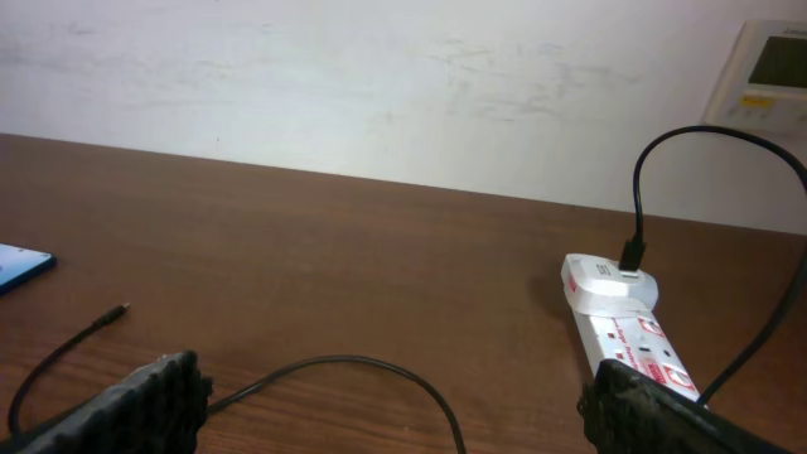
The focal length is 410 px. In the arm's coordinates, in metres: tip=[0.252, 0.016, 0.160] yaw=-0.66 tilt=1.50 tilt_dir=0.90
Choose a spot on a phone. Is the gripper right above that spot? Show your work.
Phone: at (23, 262)
Going straight down, the gripper lands: below the image
Offset right in the image ≈ -0.340 m
Offset up in the image ≈ 0.246 m
Image right, in the arm's axes = (cos(yaw), sin(yaw)) = (cos(-0.66), sin(-0.66)) = (0.790, -0.613)
Image up, in the arm's axes = (-sin(yaw), cos(yaw)) = (0.613, 0.790)
Move = offset right × image right + offset up × image up = -0.340 × (0.790, -0.613) + 0.246 × (0.613, 0.790) = (-0.118, 0.403) m
Target = tip + move = (0.252, 0.016) + (-0.118, 0.403) = (0.134, 0.419) m
Distance to move = √((-0.118)² + 0.403²) = 0.420 m
Lined up (within 0.02 m)? 0.420 ≥ 0.02, so no
